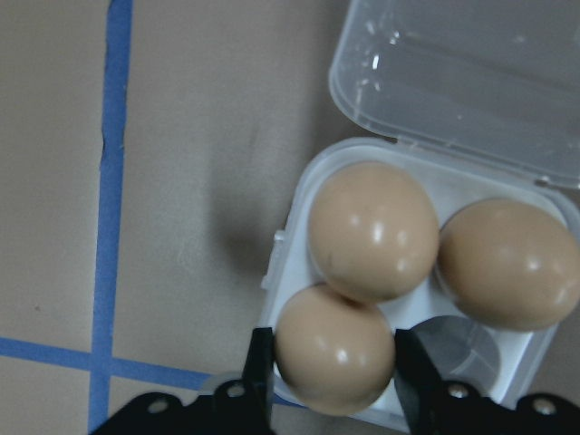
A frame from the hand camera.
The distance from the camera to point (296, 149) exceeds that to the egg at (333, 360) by 49 mm.
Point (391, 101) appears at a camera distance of 168 mm.
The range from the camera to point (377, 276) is 118 mm.
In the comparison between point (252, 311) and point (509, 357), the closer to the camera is point (509, 357).
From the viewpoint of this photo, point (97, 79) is 173 mm away.
